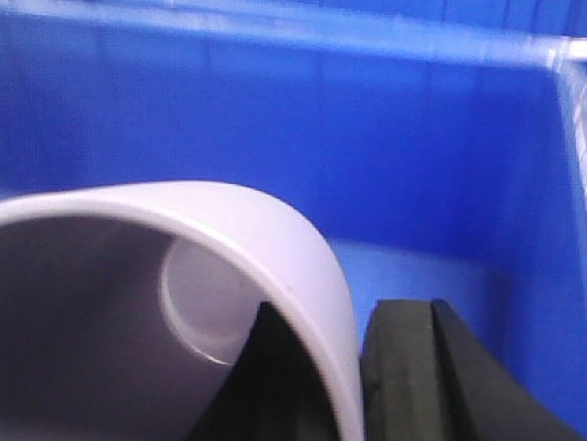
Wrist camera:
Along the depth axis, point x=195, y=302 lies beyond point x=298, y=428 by 0.091 m.
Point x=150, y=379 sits 0.159 m from the camera.
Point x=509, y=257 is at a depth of 0.408 m.
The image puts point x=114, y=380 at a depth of 0.152 m.
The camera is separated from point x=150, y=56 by 0.405 m.
